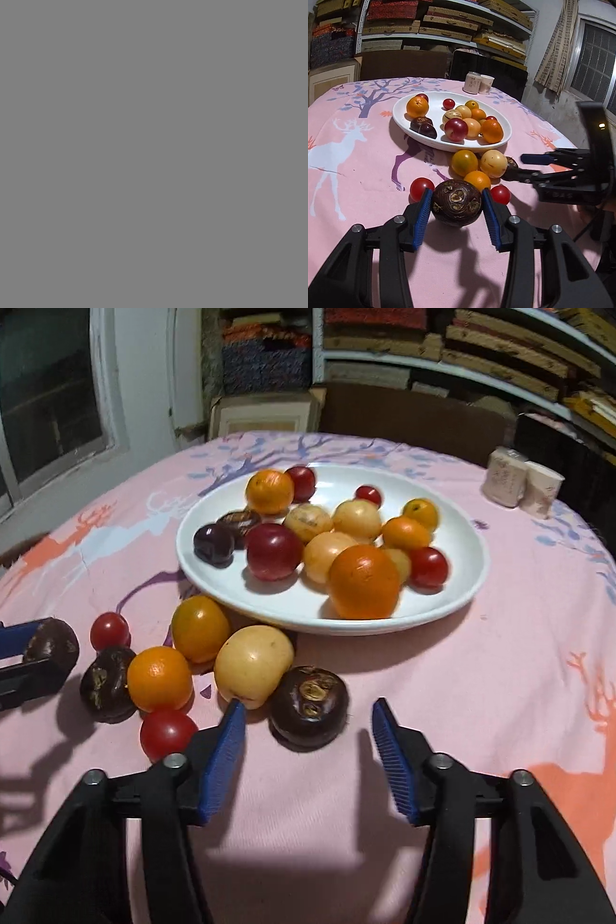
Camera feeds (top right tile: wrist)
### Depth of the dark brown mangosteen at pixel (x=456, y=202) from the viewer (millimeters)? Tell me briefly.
The distance between the lens and the dark brown mangosteen at pixel (x=456, y=202) is 103 millimetres.

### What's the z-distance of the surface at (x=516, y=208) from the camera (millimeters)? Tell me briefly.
In camera coordinates, the surface at (x=516, y=208) has a depth of 182 millimetres.

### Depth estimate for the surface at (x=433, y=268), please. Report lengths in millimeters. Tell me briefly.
The z-distance from the camera to the surface at (x=433, y=268) is 104 millimetres.

